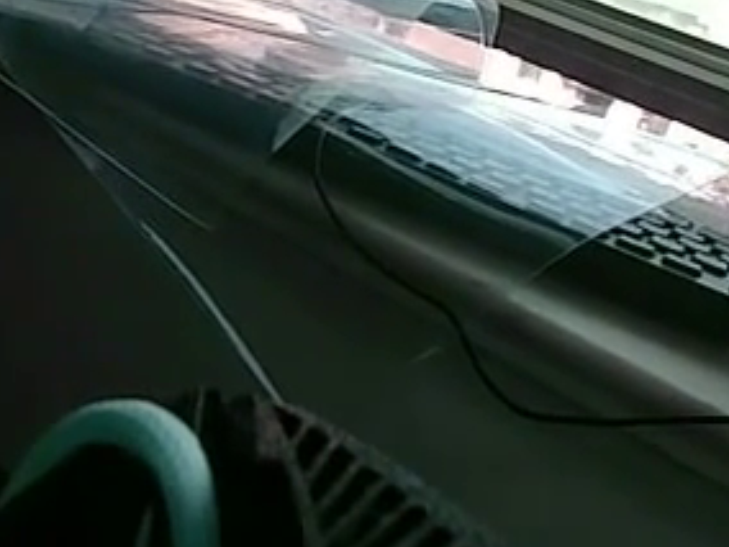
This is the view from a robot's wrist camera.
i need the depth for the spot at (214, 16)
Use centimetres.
60.2 centimetres.
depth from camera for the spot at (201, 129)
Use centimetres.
51.9 centimetres.
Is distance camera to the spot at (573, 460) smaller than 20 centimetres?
Nope.
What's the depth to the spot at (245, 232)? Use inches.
20.1 inches.
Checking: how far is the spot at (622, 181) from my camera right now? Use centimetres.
55.6 centimetres.
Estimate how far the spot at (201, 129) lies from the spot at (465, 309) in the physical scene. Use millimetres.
151 millimetres.
